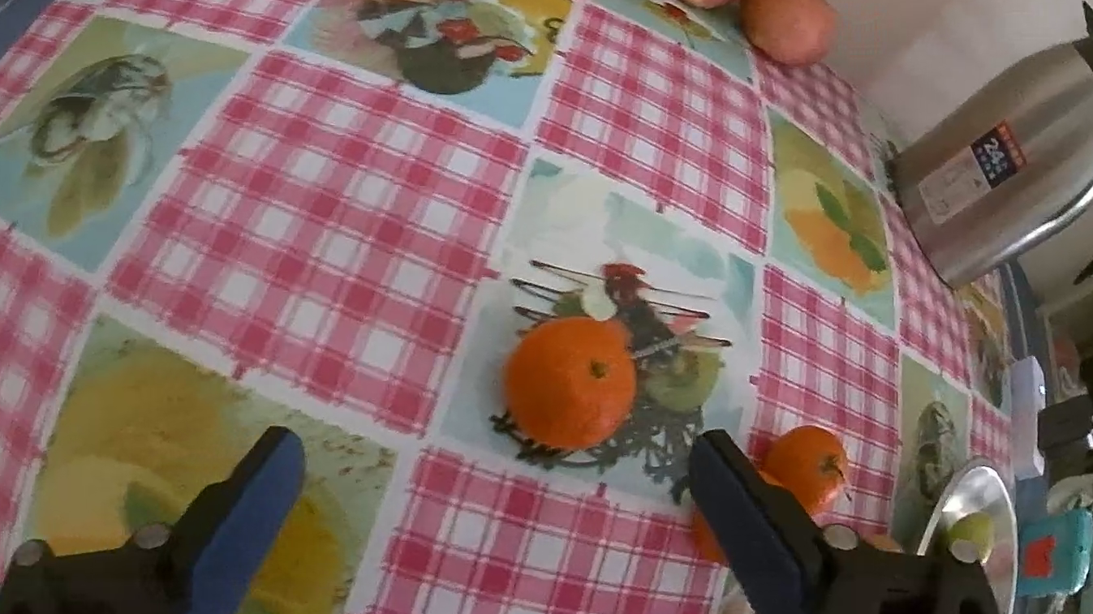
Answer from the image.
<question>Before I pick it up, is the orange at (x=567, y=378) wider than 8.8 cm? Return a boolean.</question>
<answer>false</answer>
